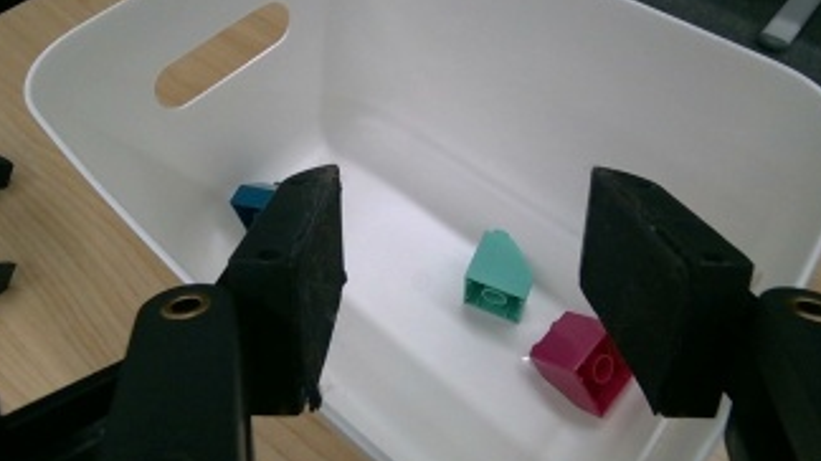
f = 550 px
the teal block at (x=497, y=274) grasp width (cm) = 3.2
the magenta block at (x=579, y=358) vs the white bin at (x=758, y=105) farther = magenta block
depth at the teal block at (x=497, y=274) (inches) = 10.6
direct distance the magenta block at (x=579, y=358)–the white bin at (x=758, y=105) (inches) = 5.0
